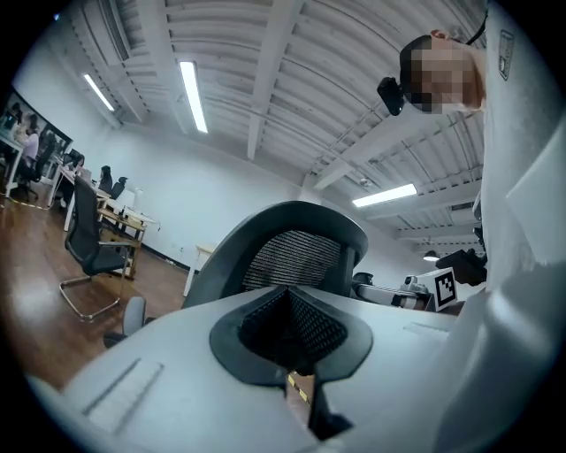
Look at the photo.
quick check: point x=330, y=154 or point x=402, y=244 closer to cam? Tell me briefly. It looks like point x=330, y=154 is nearer.
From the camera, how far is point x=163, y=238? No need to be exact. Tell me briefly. It's about 2.1 meters away.
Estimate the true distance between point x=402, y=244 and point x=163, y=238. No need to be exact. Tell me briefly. roughly 7.2 meters
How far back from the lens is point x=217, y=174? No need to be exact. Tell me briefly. The camera is 2.5 meters from point x=217, y=174.
